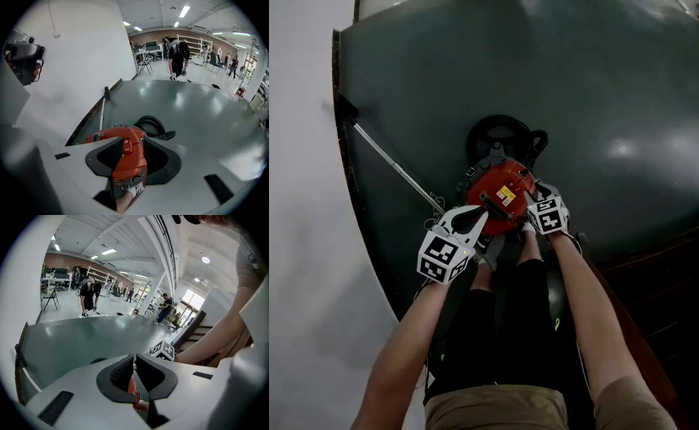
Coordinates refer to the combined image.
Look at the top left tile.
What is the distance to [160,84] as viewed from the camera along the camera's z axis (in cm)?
113.8

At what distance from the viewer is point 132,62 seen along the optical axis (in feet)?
6.323

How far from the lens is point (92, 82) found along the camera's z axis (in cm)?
91.3

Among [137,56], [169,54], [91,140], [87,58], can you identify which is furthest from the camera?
[137,56]

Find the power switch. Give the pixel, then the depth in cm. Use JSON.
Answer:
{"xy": [127, 145], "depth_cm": 18.8}

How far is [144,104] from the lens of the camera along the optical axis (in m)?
0.886

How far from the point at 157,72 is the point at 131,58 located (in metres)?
1.120

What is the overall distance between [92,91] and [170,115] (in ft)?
4.003

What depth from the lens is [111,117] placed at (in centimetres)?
85.2

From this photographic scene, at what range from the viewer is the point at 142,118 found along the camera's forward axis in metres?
0.560

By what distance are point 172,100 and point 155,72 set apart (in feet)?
6.619

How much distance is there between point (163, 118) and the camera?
2.208 feet

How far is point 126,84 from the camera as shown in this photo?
1.450 m

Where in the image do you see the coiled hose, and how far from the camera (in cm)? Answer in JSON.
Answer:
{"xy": [153, 124], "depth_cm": 64.5}

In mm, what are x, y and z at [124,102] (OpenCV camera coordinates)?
(-174, -72, 1018)

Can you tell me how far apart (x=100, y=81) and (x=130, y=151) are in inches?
49.00

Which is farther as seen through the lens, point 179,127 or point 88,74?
point 88,74

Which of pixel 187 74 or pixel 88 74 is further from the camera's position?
pixel 187 74

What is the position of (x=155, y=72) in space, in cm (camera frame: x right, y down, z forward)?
(83.6, -137.8, 230.7)
